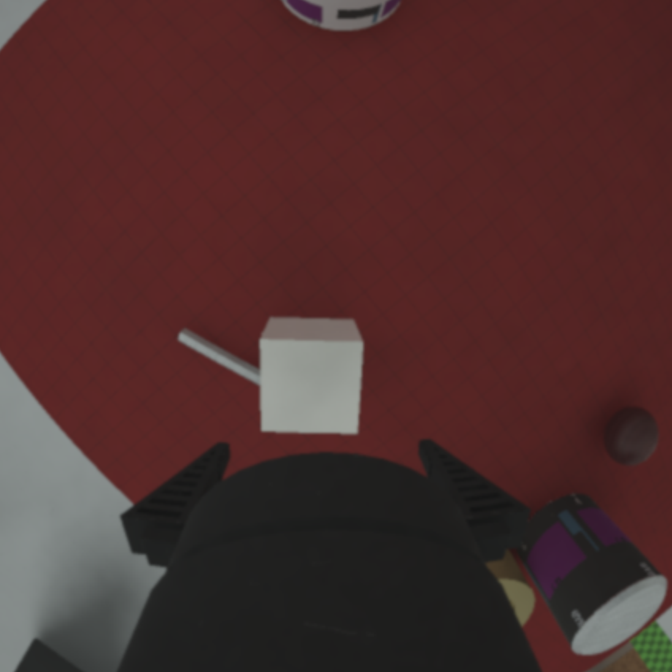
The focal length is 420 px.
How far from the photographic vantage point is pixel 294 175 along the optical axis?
0.210 m

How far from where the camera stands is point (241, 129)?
0.202 m

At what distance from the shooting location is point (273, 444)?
250mm

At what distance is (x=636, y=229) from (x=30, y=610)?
7.311 feet

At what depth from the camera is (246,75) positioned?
0.194 m

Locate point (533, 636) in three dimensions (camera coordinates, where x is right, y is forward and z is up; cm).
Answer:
(20.7, 33.1, -32.0)

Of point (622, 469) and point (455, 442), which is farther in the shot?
point (622, 469)

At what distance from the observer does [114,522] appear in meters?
1.075

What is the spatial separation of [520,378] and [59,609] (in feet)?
6.278

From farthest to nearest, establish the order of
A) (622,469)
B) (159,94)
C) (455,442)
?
(622,469) → (455,442) → (159,94)

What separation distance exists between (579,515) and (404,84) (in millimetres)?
303

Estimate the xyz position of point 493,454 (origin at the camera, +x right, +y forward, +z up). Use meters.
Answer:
(0.105, 0.261, -0.080)

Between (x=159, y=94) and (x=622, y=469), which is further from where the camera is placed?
(x=622, y=469)

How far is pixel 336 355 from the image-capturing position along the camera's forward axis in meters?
0.189

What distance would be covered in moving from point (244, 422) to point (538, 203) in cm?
21.9

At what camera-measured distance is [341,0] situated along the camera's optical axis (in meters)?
0.153

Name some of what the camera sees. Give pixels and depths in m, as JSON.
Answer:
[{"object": "cube", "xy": [311, 374], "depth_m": 0.191}, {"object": "ball", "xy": [631, 436], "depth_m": 0.228}]

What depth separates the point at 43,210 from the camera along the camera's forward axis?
0.205 m
